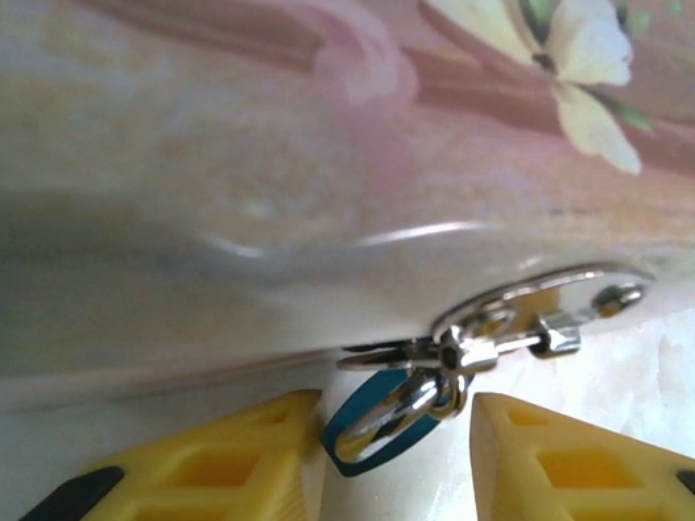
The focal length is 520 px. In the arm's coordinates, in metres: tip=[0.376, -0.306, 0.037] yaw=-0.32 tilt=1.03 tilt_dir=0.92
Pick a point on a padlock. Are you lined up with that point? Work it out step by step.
Padlock: pixel (359, 405)
Going straight down, the gripper lands at: (399, 417)
Offset right in the image ≈ -0.011 m
Offset up in the image ≈ 0.001 m
Image right, in the arm's axes = (cos(yaw), sin(yaw)) = (cos(-0.32), sin(-0.32)) = (0.949, -0.315)
Image up, in the arm's axes = (-sin(yaw), cos(yaw)) = (0.315, 0.949)
Move = offset right · image right + offset up · image up = -0.011 · (0.949, -0.315) + 0.001 · (0.315, 0.949) = (-0.010, 0.004) m
Target = tip + move = (0.376, -0.306) + (-0.010, 0.004) = (0.366, -0.302) m
Distance to move = √((-0.010)² + 0.004²) = 0.011 m
Lined up (within 0.02 m)? 0.011 < 0.02, so yes
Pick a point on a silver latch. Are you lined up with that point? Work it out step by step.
Silver latch: pixel (537, 325)
Going straight down, the gripper lands at: (399, 417)
Offset right in the image ≈ 0.002 m
Offset up in the image ≈ 0.007 m
Image right, in the arm's axes = (cos(yaw), sin(yaw)) = (cos(-0.32), sin(-0.32)) = (0.949, -0.315)
Image up, in the arm's axes = (-sin(yaw), cos(yaw)) = (0.315, 0.949)
Move = offset right · image right + offset up · image up = 0.002 · (0.949, -0.315) + 0.007 · (0.315, 0.949) = (0.004, 0.006) m
Target = tip + move = (0.376, -0.306) + (0.004, 0.006) = (0.380, -0.300) m
Distance to move = √(0.004² + 0.006²) = 0.007 m
Lined up (within 0.02 m)? 0.007 < 0.02, so yes
